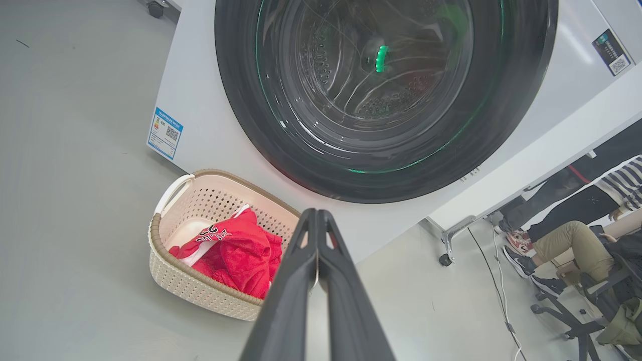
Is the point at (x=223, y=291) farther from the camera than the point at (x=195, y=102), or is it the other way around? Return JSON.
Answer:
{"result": "point at (x=195, y=102)"}
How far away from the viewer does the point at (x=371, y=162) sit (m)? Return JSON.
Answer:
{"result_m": 0.416}
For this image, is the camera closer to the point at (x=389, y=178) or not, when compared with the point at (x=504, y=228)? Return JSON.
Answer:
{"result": true}
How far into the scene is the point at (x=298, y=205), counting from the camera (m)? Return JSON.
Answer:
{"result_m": 0.530}
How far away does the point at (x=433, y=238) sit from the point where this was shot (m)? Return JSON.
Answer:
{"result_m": 1.201}
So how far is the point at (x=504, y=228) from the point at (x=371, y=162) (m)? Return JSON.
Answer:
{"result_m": 2.179}
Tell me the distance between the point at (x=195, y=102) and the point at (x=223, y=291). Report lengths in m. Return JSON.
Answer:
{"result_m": 0.326}
